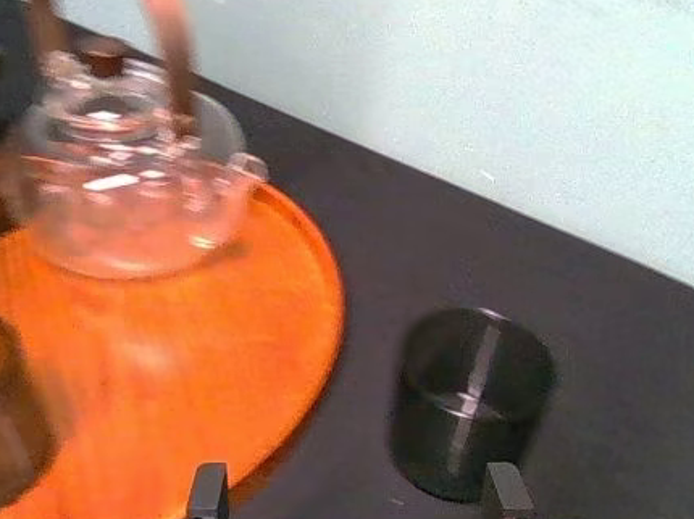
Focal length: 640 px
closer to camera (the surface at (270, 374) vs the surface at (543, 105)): surface at (270, 374)
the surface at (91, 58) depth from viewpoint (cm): 34.4
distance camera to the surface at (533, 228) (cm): 44.2
